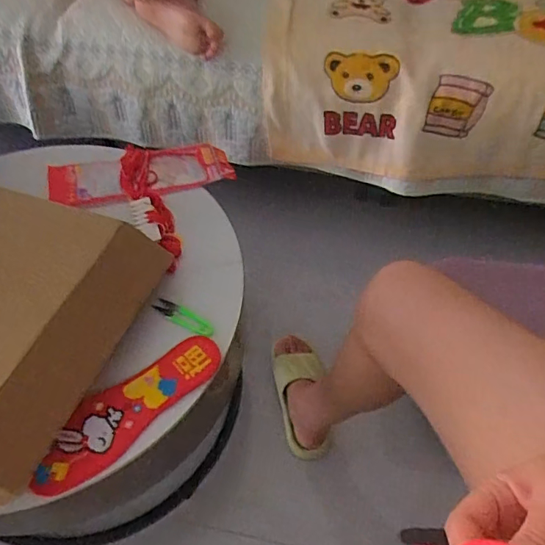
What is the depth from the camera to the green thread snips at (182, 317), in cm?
65.5
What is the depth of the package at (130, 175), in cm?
79.9
